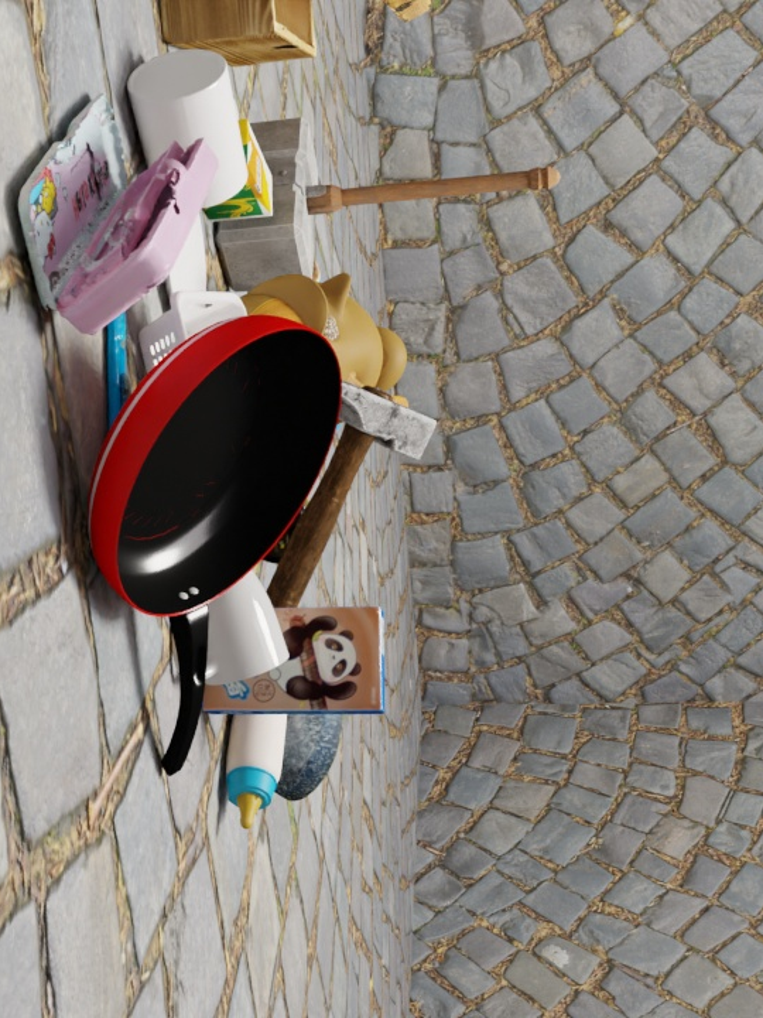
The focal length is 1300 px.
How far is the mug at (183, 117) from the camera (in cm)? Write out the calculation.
Edge pixels: (170, 50), (209, 209)
Real size ≈ 12.3 cm
Apparent size = √((209 − 170)² + (209 − 50)²) = 164 px
Distance = focal length × real size / apparent size = 1300 × 12.3 / 164 = 97.5 cm
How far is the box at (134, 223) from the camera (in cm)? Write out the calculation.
Edge pixels: (201, 140), (76, 330)
Real size ≈ 13.8 cm
Apparent size = √((201 − 76)² + (330 − 140)²) = 227 px
Distance = focal length × real size / apparent size = 1300 × 13.8 / 227 = 79.0 cm
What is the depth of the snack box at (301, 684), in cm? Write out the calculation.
Edge pixels: (207, 684), (384, 683)
Real size ≈ 14.8 cm
Apparent size = √((384 − 207)² + (684 − 683)²) = 177 px
Distance = focal length × real size / apparent size = 1300 × 14.8 / 177 = 108.7 cm
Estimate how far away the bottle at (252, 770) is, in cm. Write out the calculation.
Edge pixels: (259, 713), (246, 828)
Real size ≈ 10.3 cm
Apparent size = √((259 − 246)² + (828 − 713)²) = 116 px
Distance = focal length × real size / apparent size = 1300 × 10.3 / 116 = 115.4 cm
